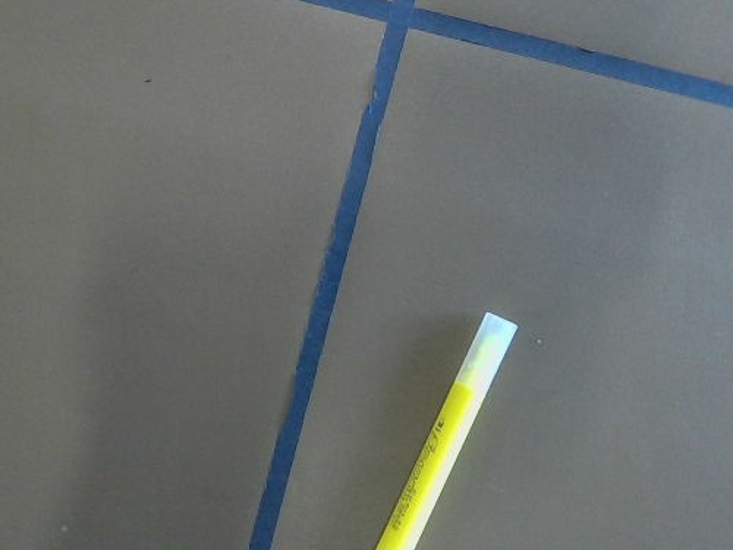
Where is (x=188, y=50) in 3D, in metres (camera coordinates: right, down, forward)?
(-0.086, -0.108, 0.323)

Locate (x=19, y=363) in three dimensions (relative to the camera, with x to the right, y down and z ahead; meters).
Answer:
(-0.167, 0.042, 0.324)

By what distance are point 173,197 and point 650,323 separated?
0.768ft

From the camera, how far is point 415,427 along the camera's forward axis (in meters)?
0.323

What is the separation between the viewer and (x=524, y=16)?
322 mm

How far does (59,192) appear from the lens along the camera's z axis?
32.4 centimetres

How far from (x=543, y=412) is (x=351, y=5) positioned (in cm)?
21.4

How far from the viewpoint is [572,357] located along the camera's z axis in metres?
0.323

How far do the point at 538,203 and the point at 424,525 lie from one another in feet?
0.532

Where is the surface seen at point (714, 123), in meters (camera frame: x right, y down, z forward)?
(0.164, -0.071, 0.322)

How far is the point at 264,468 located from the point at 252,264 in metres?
0.098

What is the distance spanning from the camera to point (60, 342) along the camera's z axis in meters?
0.324

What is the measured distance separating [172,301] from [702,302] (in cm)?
25.1

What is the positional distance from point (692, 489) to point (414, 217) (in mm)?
183

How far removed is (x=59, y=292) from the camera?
0.324 metres

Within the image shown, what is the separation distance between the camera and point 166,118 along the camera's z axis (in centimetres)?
32.3

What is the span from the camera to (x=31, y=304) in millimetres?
324

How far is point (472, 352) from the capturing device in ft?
1.035
